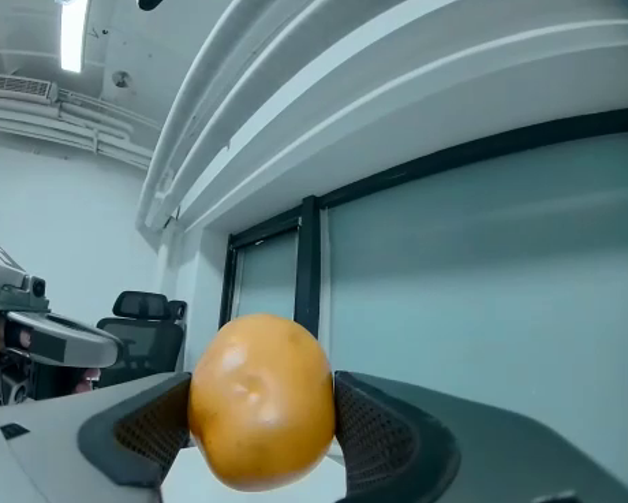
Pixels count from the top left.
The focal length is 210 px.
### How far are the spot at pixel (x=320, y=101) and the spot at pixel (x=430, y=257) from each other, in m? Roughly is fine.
0.80 m.

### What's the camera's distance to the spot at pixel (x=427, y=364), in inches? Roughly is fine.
28 in.

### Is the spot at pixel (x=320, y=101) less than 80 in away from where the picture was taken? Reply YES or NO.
YES.

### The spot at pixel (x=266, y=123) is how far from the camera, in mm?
945 mm.

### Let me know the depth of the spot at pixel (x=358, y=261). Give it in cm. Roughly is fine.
103 cm.

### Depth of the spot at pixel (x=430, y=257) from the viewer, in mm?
817 mm.

